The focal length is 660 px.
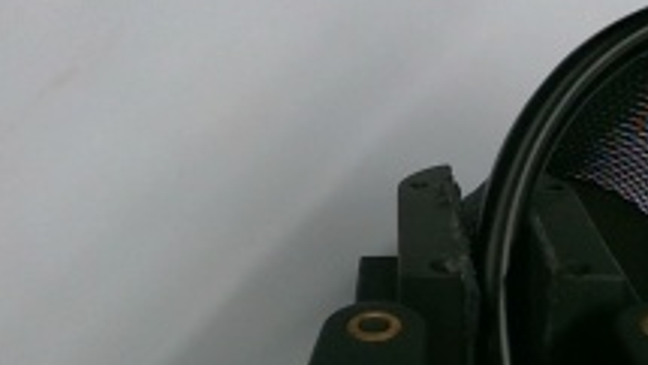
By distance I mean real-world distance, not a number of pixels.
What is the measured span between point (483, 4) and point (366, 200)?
0.283 feet

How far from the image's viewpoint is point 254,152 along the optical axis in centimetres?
21.8

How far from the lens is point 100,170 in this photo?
8.59 inches

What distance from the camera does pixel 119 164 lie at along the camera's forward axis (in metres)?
0.219

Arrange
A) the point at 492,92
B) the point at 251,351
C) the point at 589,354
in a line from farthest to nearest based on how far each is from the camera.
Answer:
the point at 492,92, the point at 251,351, the point at 589,354

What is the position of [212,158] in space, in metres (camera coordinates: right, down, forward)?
(-0.035, -0.008, 0.218)

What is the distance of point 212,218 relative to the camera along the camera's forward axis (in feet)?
0.695

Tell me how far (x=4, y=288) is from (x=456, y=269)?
0.167m

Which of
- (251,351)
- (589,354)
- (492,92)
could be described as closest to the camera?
(589,354)

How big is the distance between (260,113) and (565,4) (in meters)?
0.118

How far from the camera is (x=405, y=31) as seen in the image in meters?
0.230

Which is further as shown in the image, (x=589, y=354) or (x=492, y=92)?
(x=492, y=92)

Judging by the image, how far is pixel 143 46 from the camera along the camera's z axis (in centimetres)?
23.2

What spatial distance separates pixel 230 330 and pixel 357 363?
0.457ft

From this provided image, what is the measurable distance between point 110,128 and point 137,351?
72 millimetres

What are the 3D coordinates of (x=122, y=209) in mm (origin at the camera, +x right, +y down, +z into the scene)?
(-61, 8, 214)

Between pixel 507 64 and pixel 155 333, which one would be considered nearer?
pixel 155 333

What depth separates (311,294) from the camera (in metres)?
0.203

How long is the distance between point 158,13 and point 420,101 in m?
0.095

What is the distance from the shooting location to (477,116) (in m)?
0.219

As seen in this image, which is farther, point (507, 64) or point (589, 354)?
point (507, 64)

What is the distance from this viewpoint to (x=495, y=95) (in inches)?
8.72

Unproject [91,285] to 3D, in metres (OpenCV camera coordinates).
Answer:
(-0.068, 0.031, 0.207)
